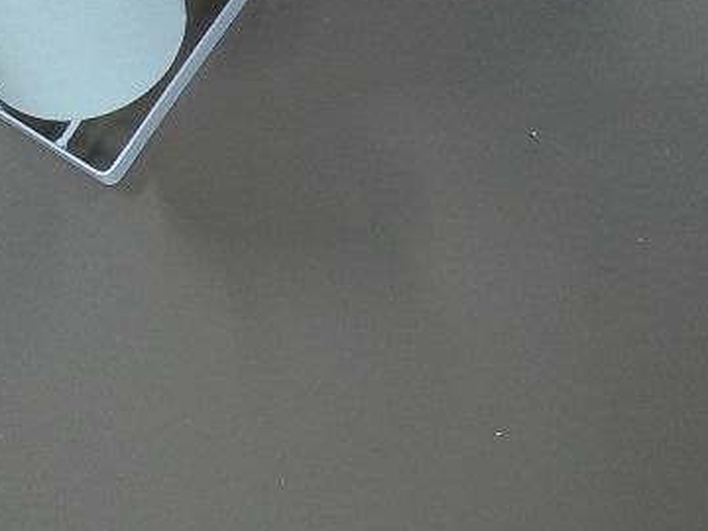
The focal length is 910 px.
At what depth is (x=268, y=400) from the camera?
1.274 feet

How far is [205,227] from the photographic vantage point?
1.324ft

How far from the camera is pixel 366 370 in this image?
0.392m

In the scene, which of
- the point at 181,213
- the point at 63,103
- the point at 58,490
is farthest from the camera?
the point at 181,213

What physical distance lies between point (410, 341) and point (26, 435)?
168 mm

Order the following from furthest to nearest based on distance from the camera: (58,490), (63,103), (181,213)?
(181,213), (58,490), (63,103)

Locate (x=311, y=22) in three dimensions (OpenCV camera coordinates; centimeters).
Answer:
(-1.9, -11.1, 42.5)

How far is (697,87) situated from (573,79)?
0.057m

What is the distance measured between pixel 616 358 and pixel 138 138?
229 mm

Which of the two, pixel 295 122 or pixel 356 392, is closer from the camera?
pixel 356 392

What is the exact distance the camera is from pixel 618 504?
15.11 inches

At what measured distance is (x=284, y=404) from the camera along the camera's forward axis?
38.8 cm

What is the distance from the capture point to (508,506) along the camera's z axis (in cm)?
38.2

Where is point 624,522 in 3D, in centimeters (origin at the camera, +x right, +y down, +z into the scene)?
(11.4, 10.8, 38.2)

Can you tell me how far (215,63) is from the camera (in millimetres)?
420

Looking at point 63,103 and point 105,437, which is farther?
point 105,437

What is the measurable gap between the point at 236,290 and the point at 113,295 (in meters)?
0.054

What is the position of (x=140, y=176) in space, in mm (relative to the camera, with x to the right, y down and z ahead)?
(-95, -40, 407)

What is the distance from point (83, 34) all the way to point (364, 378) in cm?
18.1

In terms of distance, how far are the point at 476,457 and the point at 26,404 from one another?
19.3 cm

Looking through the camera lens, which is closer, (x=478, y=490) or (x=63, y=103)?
(x=63, y=103)

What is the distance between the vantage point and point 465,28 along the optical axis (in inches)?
16.82

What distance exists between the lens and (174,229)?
0.403 metres
